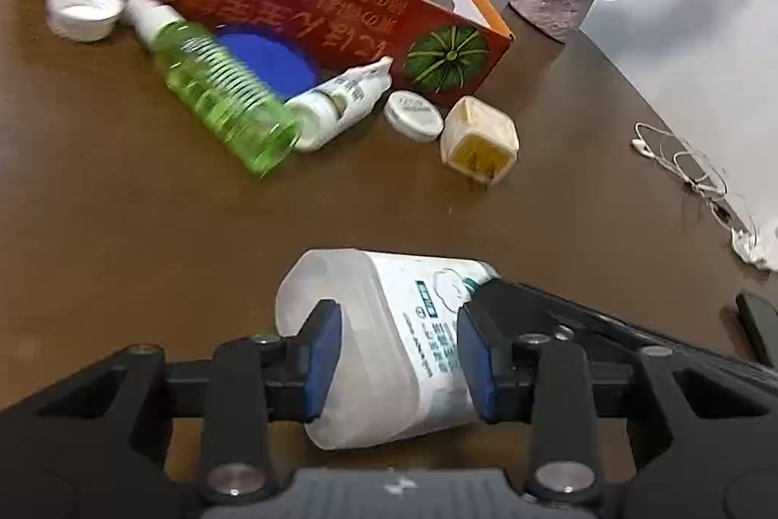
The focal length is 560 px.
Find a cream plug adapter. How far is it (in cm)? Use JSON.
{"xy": [476, 142], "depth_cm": 34.1}
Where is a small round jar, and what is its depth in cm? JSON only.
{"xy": [413, 116], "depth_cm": 35.7}
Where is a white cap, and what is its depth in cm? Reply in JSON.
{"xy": [83, 11], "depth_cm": 24.6}
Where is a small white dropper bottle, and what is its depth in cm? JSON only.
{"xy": [338, 105], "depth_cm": 28.3}
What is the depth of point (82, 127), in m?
0.218
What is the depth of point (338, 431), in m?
0.136
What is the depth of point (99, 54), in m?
0.256
